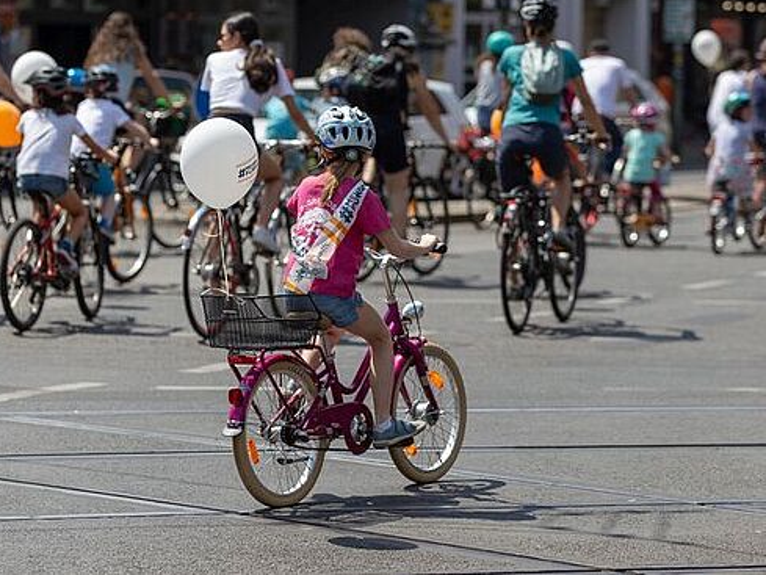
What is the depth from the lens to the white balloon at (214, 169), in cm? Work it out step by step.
Opposite edges: (220, 117), (220, 209)
True size across the line of sight ≈ 35.2 cm
Apparent size = 209 - 117 = 92 px
Focal length ≈ 2400 px
Distance from the camera = focal length · true size / apparent size = 2400 · 35.2 / 92 = 918.3 cm
